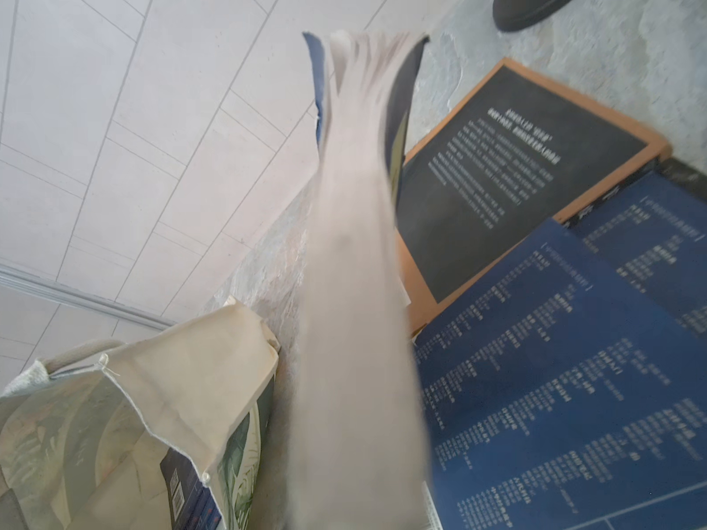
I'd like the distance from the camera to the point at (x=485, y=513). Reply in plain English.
I'd say 14.5 centimeters.
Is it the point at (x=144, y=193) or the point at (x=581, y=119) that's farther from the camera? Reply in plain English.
The point at (x=144, y=193) sits farther back.
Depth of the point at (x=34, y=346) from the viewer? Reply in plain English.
The depth is 66.7 centimeters.
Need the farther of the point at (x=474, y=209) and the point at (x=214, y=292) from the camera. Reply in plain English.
The point at (x=214, y=292) lies farther out.
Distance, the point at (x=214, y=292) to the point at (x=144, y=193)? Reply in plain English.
My estimate is 29.9 centimeters.
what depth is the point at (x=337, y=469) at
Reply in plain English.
Estimated at 6.2 centimeters.
